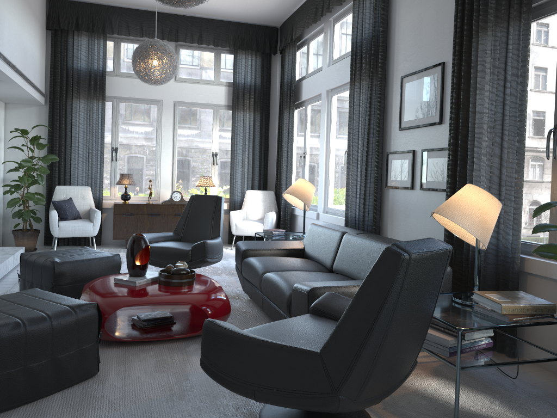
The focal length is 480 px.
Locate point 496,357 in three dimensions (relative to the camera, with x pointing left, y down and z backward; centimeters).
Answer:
(-99, 76, -218)

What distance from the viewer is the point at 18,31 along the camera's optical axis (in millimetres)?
4867

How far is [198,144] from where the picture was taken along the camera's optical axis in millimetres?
7161

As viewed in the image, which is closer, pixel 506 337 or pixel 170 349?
pixel 506 337

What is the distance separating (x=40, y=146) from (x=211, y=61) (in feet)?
8.84

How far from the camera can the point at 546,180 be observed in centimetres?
279

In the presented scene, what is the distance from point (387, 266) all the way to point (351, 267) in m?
1.85

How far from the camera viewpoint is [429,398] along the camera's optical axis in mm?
2279

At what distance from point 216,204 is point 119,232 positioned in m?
2.10

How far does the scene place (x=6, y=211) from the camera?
6.41 meters

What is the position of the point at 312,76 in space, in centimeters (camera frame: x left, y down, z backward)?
(-44, -146, -624)

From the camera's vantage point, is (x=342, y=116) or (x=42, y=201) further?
(x=42, y=201)

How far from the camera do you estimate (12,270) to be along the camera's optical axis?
4854 millimetres

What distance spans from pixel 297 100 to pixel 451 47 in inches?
134

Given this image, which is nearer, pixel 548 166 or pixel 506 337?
pixel 506 337

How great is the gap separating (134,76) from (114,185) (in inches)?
62.0

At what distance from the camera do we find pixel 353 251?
3429 mm

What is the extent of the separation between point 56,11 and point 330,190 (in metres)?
4.32

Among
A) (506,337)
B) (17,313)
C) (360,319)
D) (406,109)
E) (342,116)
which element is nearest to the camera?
(360,319)

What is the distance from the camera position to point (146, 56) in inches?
206

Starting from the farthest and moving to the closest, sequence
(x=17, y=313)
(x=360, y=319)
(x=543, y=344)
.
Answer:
(x=543, y=344) > (x=17, y=313) > (x=360, y=319)

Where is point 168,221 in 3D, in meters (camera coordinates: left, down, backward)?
(1.50, 0.43, -6.56)

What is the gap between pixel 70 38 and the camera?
21.2 ft
